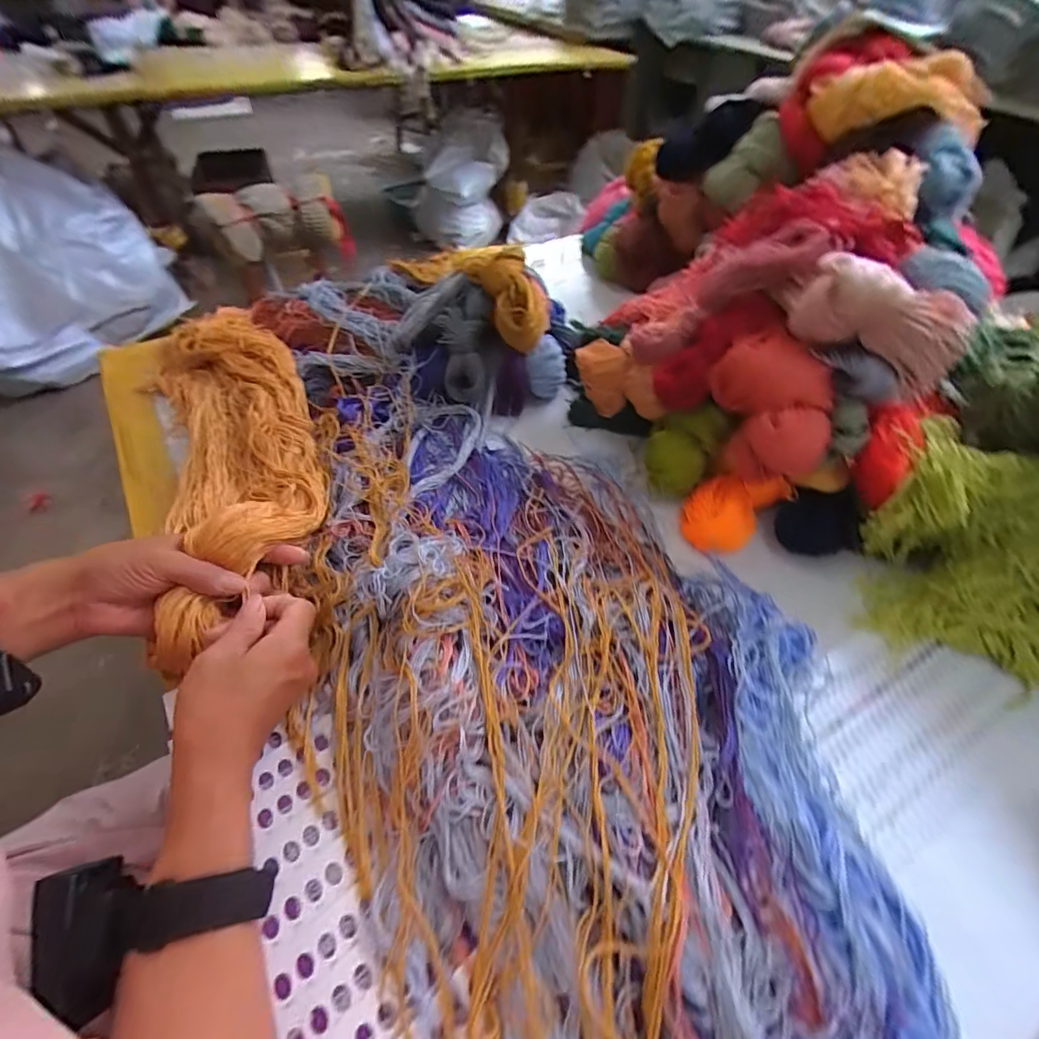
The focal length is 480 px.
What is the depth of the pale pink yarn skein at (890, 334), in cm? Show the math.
Edge pixels: (798, 281), (947, 376)
Actual size ≈ 13.9 cm
Size in pixels = √((947 - 798)² + (376 - 281)²) = 177 px
Distance = focal length × actual size / size in pixels = 480 × 13.9 / 177 = 37.7 cm
